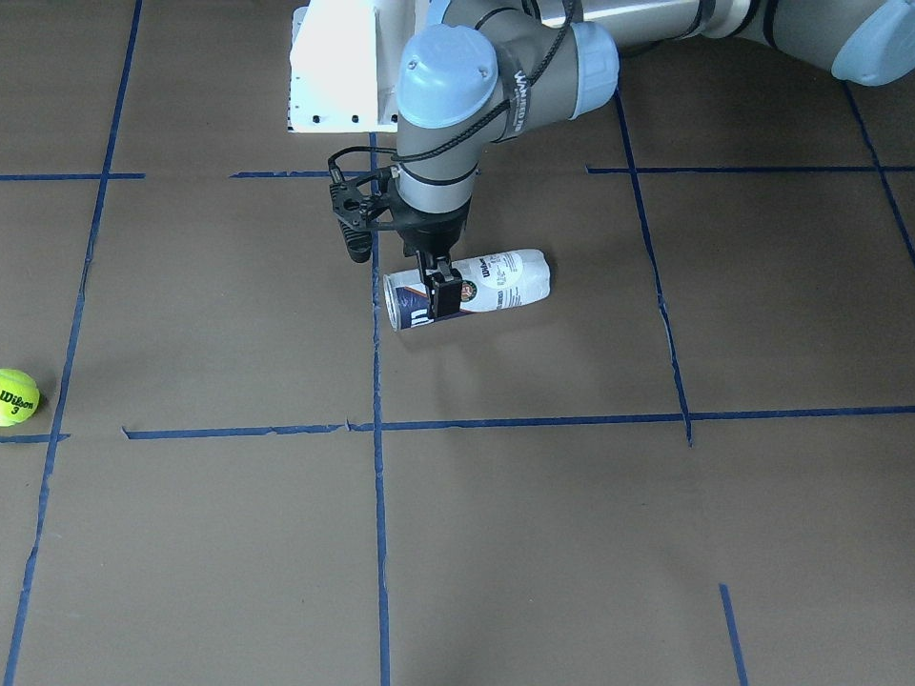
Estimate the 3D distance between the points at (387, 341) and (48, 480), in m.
0.444
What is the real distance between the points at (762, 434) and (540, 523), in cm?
31.9
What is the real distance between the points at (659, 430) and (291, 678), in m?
0.531
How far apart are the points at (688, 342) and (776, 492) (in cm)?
21.9
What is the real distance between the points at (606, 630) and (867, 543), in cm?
34.9
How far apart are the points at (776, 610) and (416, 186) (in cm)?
63.4
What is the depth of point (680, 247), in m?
0.967
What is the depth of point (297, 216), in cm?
95.8
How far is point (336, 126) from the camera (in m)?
1.022
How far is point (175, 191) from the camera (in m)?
0.967
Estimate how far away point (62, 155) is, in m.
0.978
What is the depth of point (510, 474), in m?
0.816
